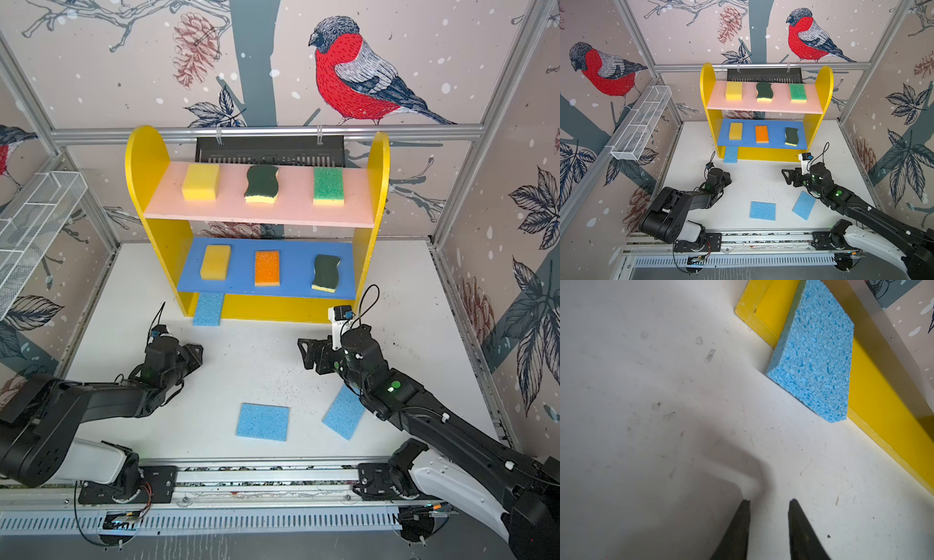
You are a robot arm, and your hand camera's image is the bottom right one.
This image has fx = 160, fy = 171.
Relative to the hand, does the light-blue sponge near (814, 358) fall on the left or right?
Right
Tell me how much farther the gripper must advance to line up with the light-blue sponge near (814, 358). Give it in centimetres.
7.0 centimetres
